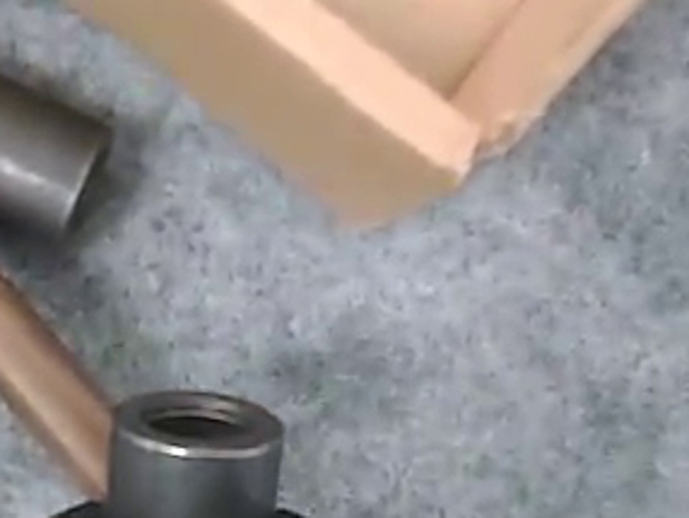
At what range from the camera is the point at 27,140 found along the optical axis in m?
0.127

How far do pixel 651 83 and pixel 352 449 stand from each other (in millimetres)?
68

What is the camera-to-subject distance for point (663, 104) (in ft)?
0.535

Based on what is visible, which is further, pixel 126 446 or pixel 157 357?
pixel 157 357

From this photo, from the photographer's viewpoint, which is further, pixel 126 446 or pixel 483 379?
pixel 483 379

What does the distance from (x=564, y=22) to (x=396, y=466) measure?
0.062m

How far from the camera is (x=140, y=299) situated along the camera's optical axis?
14.4 centimetres

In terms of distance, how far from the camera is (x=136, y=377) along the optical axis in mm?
142

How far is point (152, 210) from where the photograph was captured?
0.477ft

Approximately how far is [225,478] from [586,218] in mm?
73

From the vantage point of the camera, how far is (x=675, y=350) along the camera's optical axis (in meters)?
0.159

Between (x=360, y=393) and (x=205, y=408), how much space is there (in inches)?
1.32

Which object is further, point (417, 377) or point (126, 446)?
point (417, 377)

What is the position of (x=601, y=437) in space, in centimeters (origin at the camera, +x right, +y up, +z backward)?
(3.6, -2.5, -15.6)

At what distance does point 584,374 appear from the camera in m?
0.156

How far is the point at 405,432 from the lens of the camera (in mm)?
150

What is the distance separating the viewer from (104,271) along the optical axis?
143mm

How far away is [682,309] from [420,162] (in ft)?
0.228

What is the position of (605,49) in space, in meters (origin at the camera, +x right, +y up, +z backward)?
(0.037, 0.029, -0.162)

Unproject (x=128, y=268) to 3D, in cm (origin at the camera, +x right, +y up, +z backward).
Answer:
(-2.9, -0.1, -14.4)

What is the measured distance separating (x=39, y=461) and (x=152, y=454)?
0.037 meters
